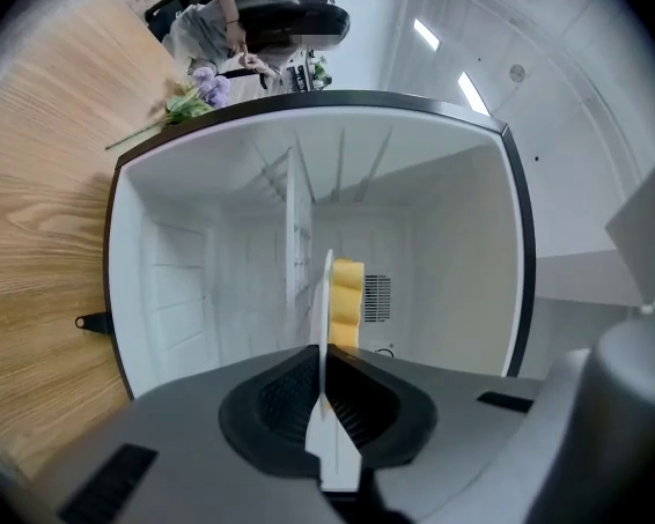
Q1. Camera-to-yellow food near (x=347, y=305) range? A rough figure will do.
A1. Around 11 cm.

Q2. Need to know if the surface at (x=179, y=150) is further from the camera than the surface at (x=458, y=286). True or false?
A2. false

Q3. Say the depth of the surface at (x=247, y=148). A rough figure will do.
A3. 14 cm or so.

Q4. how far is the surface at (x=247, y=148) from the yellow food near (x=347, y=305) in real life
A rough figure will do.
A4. 16 cm

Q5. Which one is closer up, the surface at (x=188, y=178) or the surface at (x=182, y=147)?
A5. The surface at (x=182, y=147) sits closer.

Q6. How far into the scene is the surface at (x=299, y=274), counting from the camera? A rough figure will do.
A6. Depth: 16 cm.

